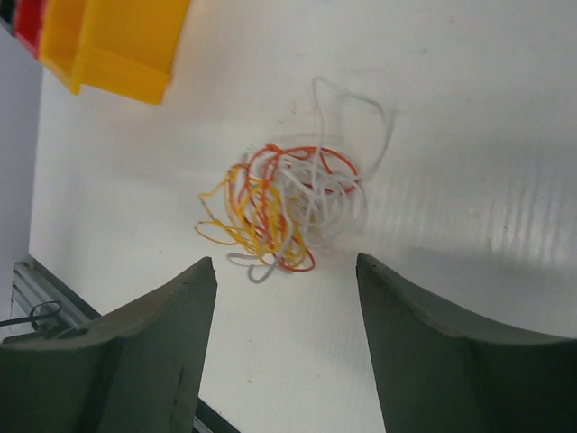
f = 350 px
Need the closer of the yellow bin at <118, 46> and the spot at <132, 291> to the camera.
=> the yellow bin at <118, 46>
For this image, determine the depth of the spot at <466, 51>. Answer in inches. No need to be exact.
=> 6 in
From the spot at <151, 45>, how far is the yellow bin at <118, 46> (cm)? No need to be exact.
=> 3 cm
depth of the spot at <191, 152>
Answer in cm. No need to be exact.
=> 31 cm
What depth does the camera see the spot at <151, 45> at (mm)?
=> 304 mm
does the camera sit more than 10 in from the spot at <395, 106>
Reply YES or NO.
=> NO
